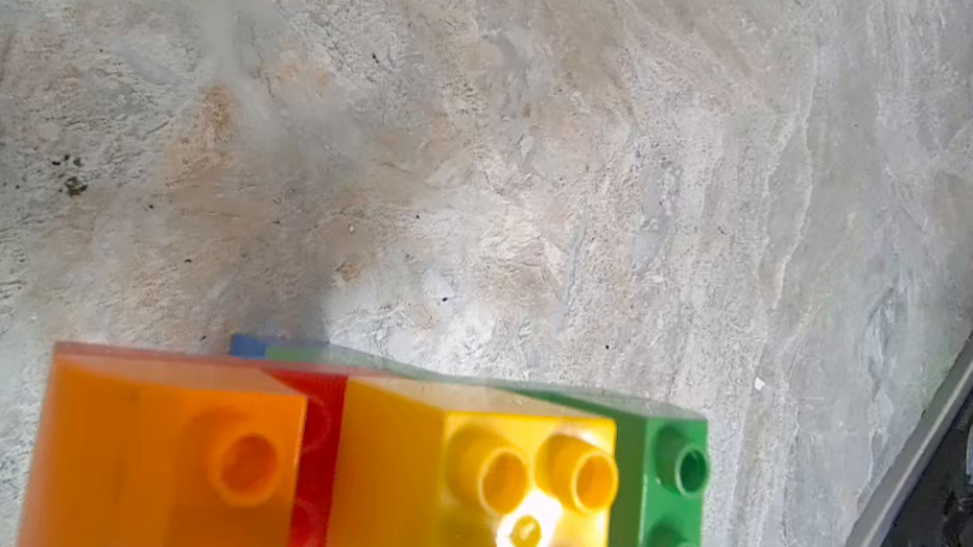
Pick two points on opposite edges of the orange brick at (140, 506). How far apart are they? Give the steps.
True span ≈ 3.6 cm
Edge pixels: (27, 488), (288, 530)
Span in the image = sqrt((288 - 27)^2 + (530 - 488)^2) = 264 px
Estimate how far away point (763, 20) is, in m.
0.35
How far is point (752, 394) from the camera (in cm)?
32.7
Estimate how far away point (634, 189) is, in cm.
29.8
